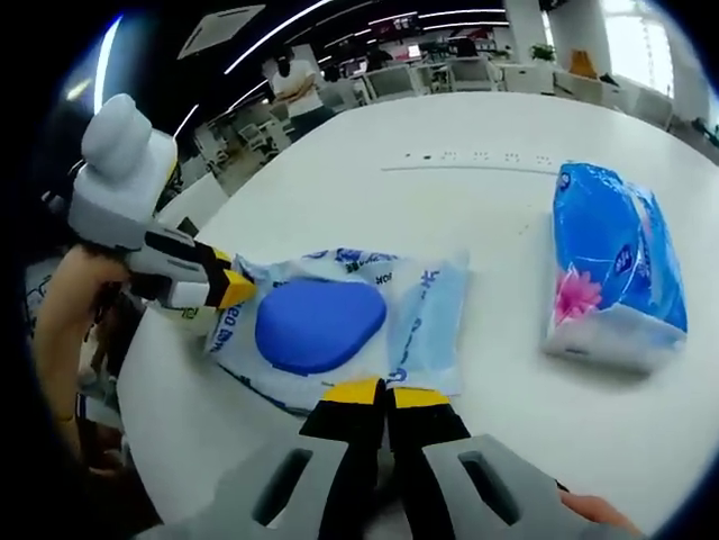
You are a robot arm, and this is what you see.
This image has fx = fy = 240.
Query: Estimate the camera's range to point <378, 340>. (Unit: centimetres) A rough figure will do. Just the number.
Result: 14
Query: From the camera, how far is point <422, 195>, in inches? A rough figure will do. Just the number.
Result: 9
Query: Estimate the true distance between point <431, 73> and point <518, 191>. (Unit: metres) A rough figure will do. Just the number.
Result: 3.11
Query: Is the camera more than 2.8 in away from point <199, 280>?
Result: yes
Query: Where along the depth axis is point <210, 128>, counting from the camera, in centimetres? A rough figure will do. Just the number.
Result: 323
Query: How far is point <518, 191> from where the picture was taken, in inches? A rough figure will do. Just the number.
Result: 8
